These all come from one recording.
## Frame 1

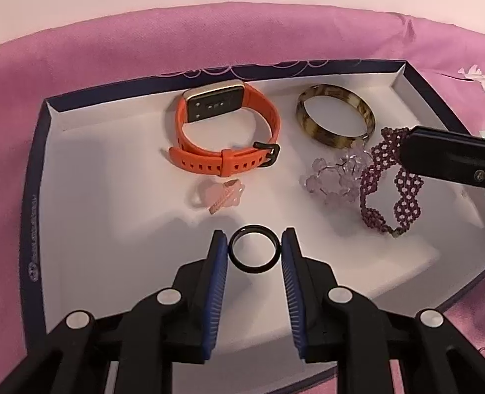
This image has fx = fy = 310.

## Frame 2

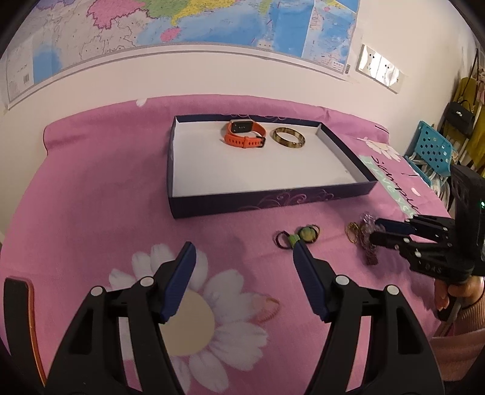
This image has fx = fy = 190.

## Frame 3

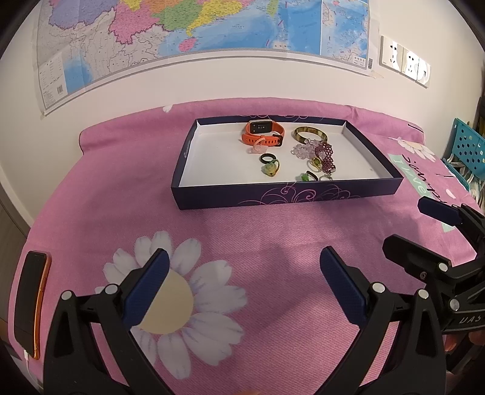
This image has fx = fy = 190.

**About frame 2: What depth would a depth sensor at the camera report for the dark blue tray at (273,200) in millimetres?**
199 millimetres.

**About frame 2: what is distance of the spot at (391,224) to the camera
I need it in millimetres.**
181 millimetres.

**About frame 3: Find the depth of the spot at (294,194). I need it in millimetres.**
191 millimetres.

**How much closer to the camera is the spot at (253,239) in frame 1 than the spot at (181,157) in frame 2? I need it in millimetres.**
107 millimetres.

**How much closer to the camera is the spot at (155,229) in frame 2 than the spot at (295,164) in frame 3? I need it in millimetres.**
84 millimetres.

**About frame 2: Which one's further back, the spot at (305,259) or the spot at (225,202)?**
The spot at (225,202).

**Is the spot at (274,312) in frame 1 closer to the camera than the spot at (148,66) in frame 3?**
Yes.

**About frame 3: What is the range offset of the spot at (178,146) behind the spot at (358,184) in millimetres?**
113 millimetres.

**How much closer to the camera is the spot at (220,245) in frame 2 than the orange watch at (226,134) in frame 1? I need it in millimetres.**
26 millimetres.

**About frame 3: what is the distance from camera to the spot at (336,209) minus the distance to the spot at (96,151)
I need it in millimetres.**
-126 millimetres.

